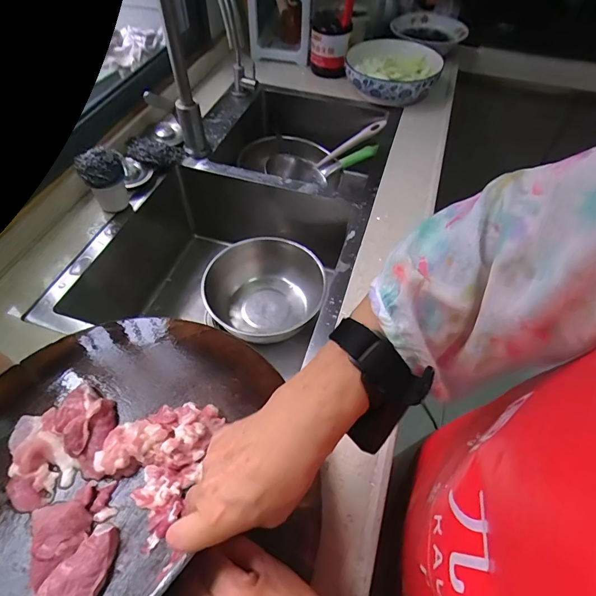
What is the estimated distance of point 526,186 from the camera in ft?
0.797

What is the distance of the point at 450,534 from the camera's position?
246 millimetres

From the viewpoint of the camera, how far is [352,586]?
14.27 inches

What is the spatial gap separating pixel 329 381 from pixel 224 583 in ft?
0.541

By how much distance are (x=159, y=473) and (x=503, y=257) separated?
344mm

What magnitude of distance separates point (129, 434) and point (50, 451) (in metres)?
0.079

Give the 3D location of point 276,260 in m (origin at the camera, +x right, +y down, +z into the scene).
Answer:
(-0.045, -0.078, 0.806)

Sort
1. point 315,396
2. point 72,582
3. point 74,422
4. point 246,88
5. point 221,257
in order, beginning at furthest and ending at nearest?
point 246,88 → point 221,257 → point 74,422 → point 72,582 → point 315,396

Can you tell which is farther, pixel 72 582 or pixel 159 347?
pixel 159 347

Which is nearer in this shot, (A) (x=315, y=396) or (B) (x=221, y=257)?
(A) (x=315, y=396)

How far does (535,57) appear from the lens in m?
1.240

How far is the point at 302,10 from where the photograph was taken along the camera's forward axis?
1.040 metres

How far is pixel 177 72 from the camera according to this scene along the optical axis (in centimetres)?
68.9

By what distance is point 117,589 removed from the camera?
32.5 cm

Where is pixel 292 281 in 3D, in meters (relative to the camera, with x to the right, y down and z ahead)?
(-0.012, -0.035, 0.825)

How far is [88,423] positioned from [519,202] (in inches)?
16.40

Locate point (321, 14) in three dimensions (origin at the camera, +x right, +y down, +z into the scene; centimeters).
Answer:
(6.2, -73.5, 101.2)

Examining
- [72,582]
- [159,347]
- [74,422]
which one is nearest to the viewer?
[72,582]

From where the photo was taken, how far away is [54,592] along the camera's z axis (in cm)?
30.7

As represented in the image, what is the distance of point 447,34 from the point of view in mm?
1270

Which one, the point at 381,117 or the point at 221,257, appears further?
the point at 381,117

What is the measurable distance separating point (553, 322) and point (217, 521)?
9.32 inches

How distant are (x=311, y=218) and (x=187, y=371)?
511mm
